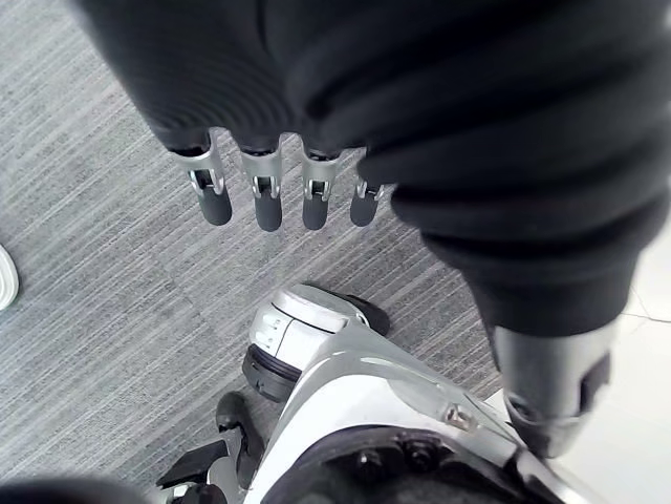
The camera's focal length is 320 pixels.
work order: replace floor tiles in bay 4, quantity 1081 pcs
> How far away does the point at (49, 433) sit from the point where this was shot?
58.2 centimeters.
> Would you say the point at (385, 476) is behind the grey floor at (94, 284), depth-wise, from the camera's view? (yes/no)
No.
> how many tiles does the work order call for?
1081 pcs
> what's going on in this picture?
a robot's black and silver hand is held above a grey streaky floor, with white and black robot parts below it.
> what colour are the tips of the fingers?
dark grey or black
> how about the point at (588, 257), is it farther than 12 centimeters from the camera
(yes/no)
No.
